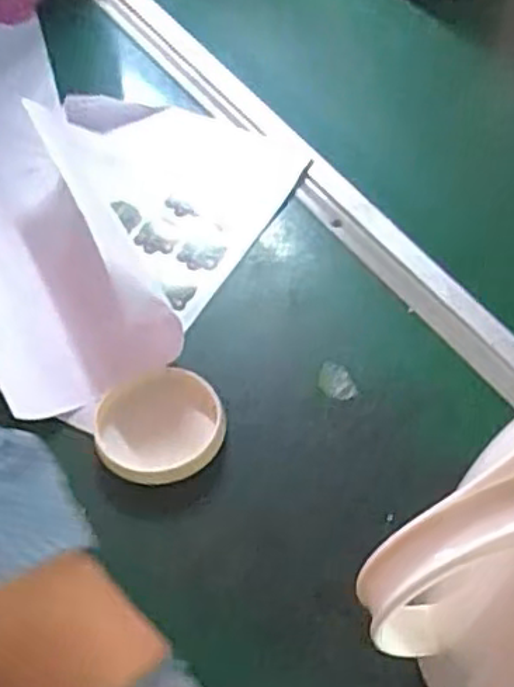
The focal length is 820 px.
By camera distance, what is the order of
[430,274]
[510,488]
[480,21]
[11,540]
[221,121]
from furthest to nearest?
[480,21], [221,121], [430,274], [11,540], [510,488]

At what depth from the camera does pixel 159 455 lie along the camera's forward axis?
0.513 m

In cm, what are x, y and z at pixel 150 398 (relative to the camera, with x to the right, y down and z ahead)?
(-6.7, 3.8, 53.6)

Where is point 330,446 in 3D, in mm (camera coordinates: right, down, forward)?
(47, 67, 519)

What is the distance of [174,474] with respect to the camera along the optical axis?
0.509 m

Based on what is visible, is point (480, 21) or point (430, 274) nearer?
point (430, 274)

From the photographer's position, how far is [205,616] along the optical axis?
0.450m

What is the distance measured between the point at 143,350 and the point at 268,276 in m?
0.114

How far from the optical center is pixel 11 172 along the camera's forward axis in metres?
0.669

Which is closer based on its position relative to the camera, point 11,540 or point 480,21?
point 11,540

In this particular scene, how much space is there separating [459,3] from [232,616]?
583mm

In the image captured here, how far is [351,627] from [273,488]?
0.105 m

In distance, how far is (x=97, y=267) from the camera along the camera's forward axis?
0.559 m

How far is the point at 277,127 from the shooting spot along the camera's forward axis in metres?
0.672

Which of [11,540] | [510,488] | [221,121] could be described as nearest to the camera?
[510,488]

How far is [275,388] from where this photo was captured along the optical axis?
544mm

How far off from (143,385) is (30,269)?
147mm

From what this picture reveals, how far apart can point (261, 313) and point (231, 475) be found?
12.4cm

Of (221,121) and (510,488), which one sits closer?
(510,488)

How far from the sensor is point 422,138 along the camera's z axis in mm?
848

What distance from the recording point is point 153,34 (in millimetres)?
745

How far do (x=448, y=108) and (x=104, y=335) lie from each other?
17.43 inches

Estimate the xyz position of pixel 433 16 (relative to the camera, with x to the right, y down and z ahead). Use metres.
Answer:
(0.161, -0.286, 0.777)
